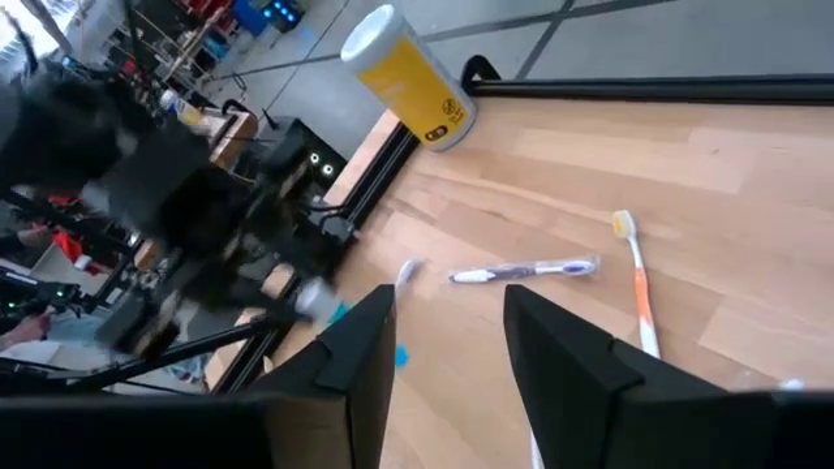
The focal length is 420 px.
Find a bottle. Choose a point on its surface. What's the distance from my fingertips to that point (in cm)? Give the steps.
Where the fingertips would meet: pixel (456, 302), depth ≈ 10.9 cm
Bottle: pixel (388, 59), depth ≈ 57.3 cm
Forward = object depth - fingertip depth = 57.3 - 10.9 = 46.4 cm
Right of the fingertips ≈ -4.6 cm
Down from the fingertips ≈ -25.2 cm
Distance = sqrt(forward^2 + right^2 + down^2) = sqrt(46.4^2 + (-4.6)^2 + (-25.2)^2) = 53.0 cm
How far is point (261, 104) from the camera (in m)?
4.722
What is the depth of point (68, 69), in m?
0.262
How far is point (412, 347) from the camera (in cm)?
52.1
